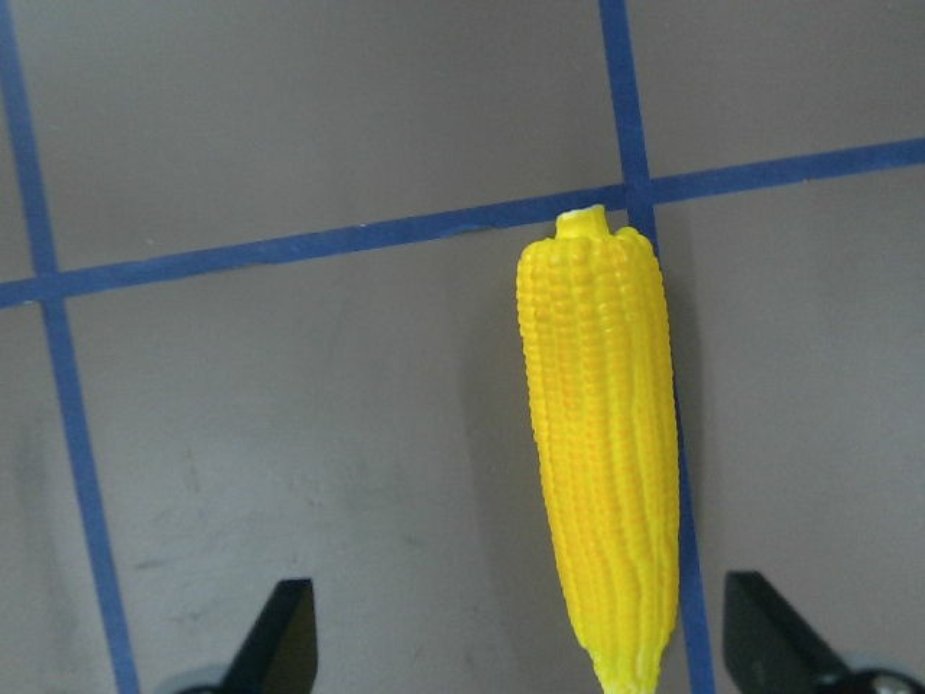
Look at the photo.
<question>Relative to the TCP, is the corn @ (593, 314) off to the right? Yes or no?</question>
<answer>Yes.</answer>
<question>Quick check: fingertips to the corn, along the approach axis, how far? Measure in mm.</question>
<answer>62mm.</answer>
<question>Up or down, in the image from the gripper's camera, to point the fingers at the corn?</question>
<answer>Up.</answer>
